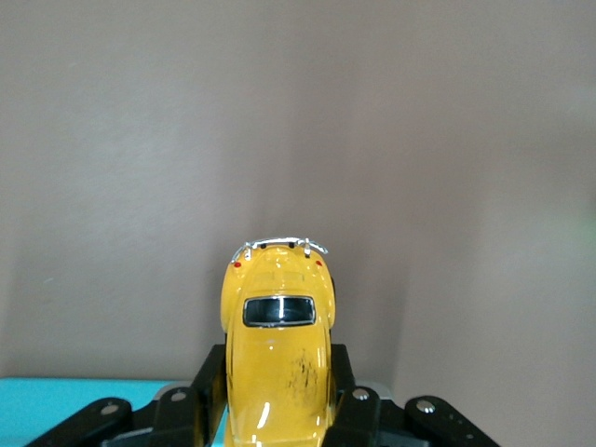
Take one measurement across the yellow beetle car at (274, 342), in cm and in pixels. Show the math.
Actual size ≈ 3.9 cm
Edge pixels: (226, 342), (330, 342)
Size in pixels = 330 − 226 = 104 px
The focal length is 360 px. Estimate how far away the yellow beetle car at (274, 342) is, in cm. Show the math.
Distance = focal length × actual size / size in pixels = 360 × 3.9 / 104 = 13.5 cm
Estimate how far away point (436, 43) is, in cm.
34.9
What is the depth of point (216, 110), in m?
0.304
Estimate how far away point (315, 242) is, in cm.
32.5
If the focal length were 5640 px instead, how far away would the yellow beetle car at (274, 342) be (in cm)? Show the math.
Distance = focal length × actual size / size in pixels = 5640 × 3.9 / 104 = 211.5 cm
